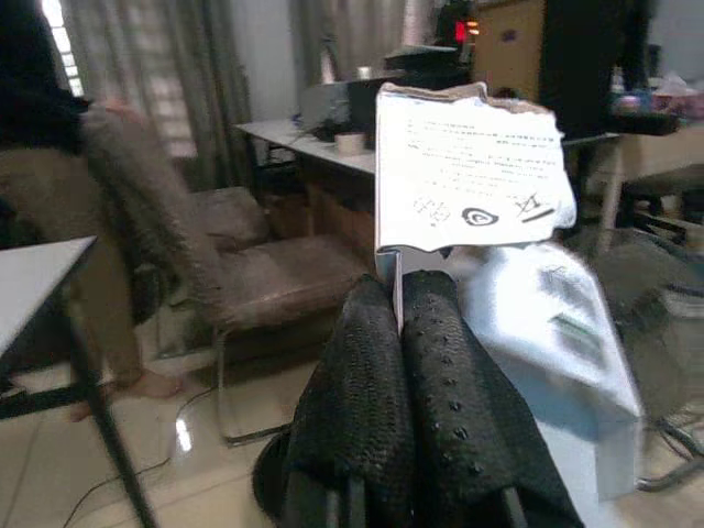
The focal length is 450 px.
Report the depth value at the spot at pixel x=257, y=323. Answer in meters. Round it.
1.02 m
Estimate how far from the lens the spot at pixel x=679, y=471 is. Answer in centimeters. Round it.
103 cm
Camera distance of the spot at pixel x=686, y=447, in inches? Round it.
42 in
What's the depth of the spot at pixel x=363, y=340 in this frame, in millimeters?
72 mm
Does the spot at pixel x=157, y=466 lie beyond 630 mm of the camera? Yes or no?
yes
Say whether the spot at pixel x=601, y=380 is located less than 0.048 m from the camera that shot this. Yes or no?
no
